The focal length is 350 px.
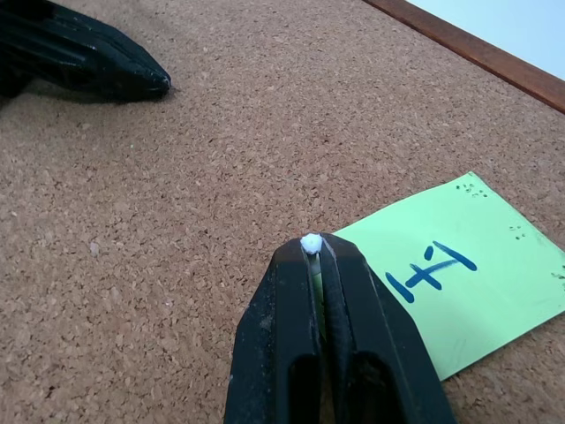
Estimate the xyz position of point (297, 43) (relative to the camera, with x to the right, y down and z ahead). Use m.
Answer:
(0.010, -0.091, 0.186)

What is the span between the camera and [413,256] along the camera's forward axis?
108 millimetres

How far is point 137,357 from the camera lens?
9.2 centimetres

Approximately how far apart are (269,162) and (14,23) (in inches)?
4.75

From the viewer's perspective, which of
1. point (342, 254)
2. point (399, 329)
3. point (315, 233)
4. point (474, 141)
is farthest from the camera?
point (474, 141)

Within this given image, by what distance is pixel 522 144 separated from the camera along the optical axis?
13.7 cm

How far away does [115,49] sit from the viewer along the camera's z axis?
147 mm

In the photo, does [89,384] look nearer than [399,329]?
No

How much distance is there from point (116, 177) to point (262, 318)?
0.091 metres

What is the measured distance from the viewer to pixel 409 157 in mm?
134

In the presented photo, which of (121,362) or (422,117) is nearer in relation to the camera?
(121,362)

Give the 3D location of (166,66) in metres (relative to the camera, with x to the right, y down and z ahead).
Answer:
(-0.057, -0.074, 0.175)

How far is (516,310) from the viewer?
9.7 cm

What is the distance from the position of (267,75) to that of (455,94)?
0.088 m

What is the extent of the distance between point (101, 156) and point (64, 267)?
4.9 centimetres

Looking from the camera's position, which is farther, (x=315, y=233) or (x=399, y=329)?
(x=315, y=233)

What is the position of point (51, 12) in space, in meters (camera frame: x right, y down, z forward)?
(-0.096, -0.084, 0.144)

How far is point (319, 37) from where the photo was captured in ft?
0.622

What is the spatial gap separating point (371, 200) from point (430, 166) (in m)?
0.030

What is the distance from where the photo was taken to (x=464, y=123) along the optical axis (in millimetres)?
145

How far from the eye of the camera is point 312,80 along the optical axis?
16.5 centimetres

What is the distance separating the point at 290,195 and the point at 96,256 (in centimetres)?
6.7

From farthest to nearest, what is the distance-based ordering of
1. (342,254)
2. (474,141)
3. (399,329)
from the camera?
(474,141)
(342,254)
(399,329)
